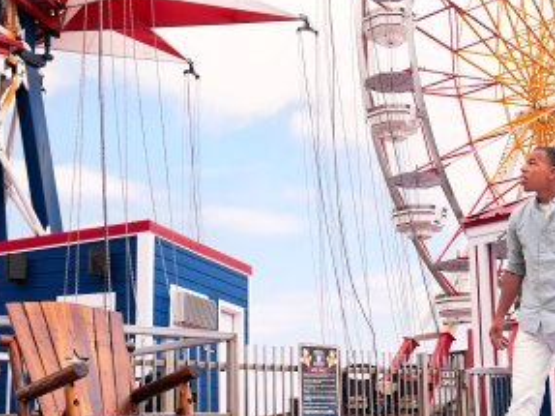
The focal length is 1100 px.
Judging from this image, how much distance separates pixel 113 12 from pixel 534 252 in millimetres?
14062

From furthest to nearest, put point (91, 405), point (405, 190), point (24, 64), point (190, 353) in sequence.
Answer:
point (405, 190) > point (24, 64) > point (190, 353) > point (91, 405)

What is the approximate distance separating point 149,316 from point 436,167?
1113 cm

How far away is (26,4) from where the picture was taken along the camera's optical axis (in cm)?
1555

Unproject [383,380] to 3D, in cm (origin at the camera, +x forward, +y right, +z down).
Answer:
(1093, 106, 172)

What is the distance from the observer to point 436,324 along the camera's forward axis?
28697 mm

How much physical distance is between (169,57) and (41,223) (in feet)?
18.8

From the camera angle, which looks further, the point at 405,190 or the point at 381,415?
the point at 405,190

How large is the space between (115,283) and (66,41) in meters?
9.41

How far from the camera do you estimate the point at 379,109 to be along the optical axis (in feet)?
73.2

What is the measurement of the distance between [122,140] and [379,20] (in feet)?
28.3

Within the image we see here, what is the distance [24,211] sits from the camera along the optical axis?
16.4 meters

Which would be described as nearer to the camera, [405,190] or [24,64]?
[24,64]

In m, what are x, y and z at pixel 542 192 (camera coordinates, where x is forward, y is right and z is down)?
(5.15, 1.26, -0.07)

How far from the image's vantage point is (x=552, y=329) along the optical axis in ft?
16.2

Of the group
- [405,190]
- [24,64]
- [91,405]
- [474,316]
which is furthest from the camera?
[405,190]

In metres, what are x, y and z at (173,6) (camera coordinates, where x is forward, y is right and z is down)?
(18.64, -1.75, -3.39)

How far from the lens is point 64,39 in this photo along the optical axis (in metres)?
20.3

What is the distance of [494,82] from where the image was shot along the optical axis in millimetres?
22552

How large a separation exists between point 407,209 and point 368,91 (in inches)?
105

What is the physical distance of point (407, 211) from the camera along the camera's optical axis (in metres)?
23.5

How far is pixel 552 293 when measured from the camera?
5.00 metres

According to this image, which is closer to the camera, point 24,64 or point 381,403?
point 381,403
